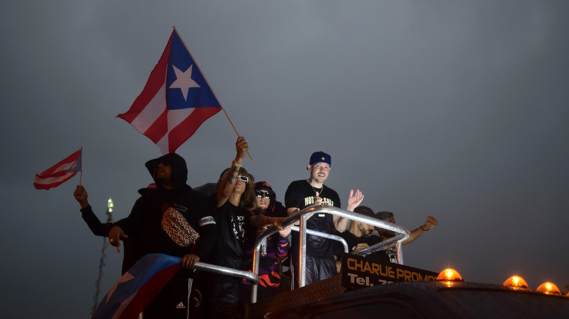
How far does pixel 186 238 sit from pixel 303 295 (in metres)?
1.55

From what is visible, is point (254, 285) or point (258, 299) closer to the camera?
point (254, 285)

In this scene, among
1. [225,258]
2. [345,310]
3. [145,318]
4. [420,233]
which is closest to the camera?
[345,310]

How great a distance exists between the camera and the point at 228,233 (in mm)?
5051

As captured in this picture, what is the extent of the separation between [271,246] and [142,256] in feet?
5.59

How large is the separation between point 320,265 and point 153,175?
2180 millimetres

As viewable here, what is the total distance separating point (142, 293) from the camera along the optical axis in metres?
3.60

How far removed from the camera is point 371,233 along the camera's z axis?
263 inches

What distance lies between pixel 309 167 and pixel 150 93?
2546 millimetres

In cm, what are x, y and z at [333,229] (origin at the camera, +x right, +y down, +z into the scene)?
(66, 94, 606)

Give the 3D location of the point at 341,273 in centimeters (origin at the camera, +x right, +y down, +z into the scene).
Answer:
(33, 65, 258)

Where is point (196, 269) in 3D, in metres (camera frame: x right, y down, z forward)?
(-0.78, 0.98, 4.02)

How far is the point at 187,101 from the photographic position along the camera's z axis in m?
6.45

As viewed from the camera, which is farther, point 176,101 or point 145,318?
point 176,101

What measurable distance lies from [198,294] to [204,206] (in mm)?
878

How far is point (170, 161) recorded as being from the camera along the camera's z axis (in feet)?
16.4

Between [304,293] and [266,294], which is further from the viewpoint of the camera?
[266,294]

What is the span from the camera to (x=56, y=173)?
8.26 m

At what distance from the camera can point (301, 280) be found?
11.8 ft

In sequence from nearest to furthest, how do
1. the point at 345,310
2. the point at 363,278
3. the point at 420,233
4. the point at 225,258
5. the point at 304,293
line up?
1. the point at 345,310
2. the point at 363,278
3. the point at 304,293
4. the point at 225,258
5. the point at 420,233

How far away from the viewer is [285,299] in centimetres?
340

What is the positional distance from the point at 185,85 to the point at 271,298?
3.95m

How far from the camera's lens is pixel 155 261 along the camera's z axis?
3766mm
